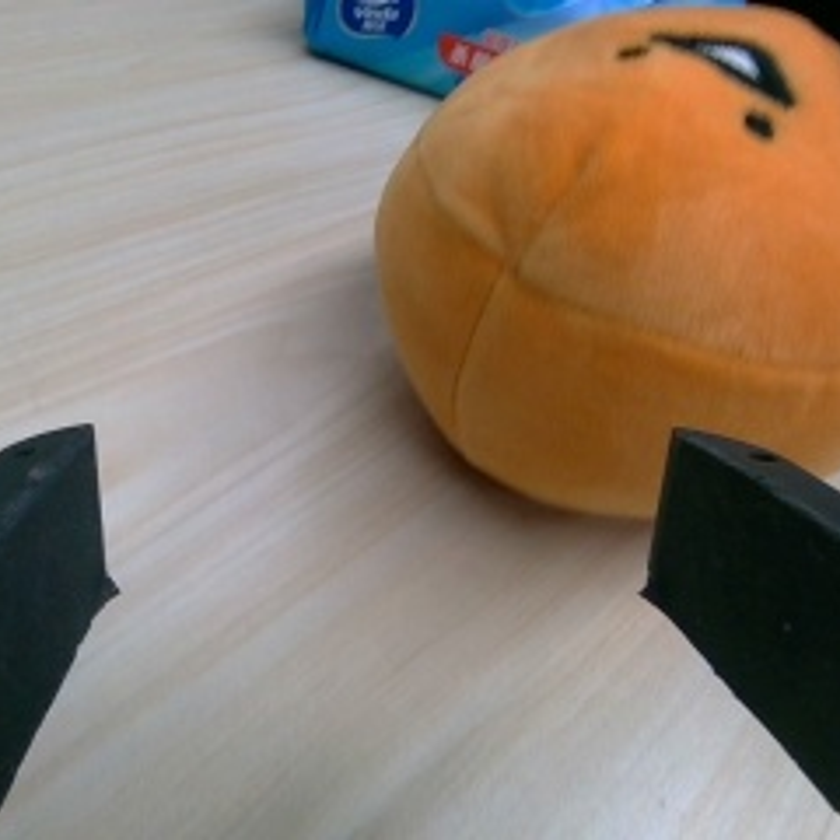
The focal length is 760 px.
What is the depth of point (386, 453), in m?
0.199
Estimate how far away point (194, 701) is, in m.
0.145
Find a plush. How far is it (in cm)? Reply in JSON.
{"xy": [691, 264], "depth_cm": 12.6}
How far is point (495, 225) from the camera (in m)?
0.138
